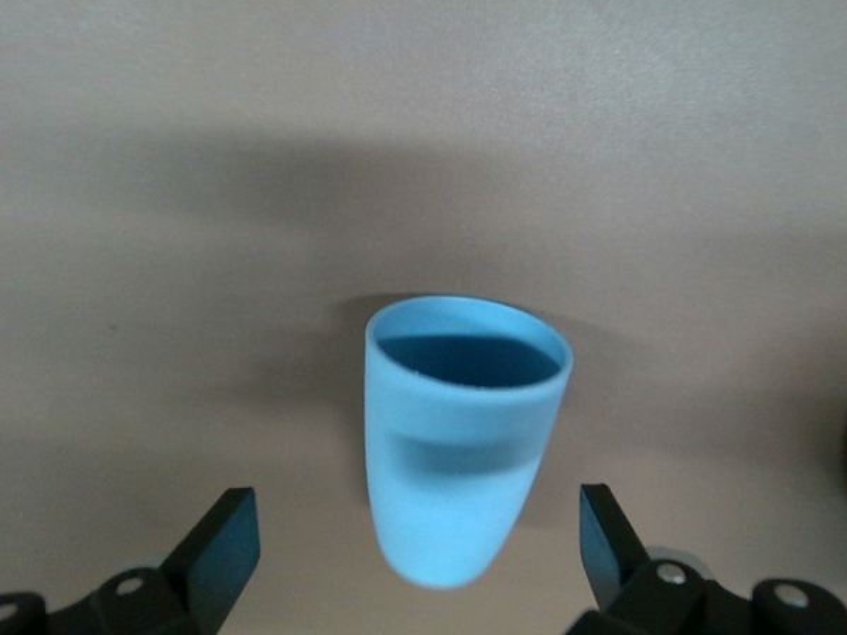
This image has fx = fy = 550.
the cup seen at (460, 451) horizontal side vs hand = right
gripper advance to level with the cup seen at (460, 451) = 3.2 cm
